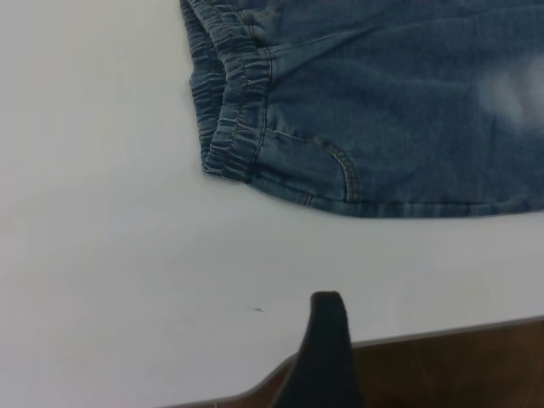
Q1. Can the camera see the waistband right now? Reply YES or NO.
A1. YES

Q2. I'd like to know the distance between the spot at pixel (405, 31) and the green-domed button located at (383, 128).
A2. I can't spot any green-domed button.

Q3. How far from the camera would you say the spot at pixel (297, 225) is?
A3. ~43.6 cm

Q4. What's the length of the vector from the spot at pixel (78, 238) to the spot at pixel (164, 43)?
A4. ~21.6 cm

